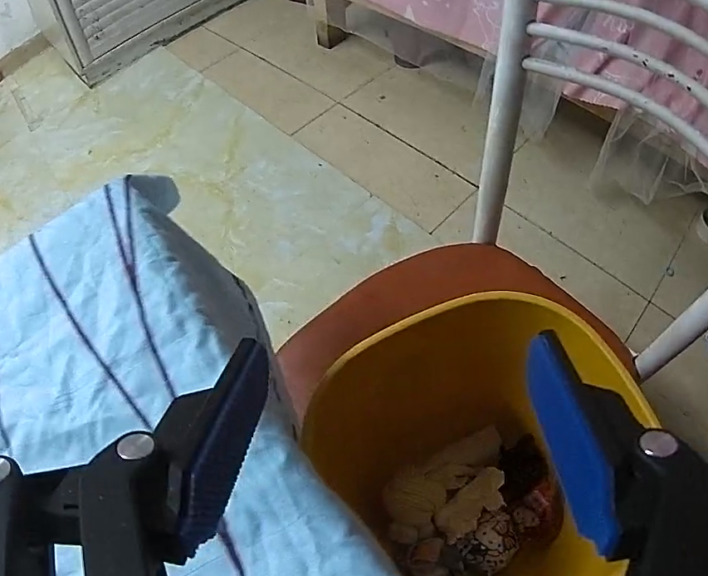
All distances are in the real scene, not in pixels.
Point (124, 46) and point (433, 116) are 1.17 m apart.
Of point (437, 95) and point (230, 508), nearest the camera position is point (230, 508).
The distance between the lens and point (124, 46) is 1.59 m.
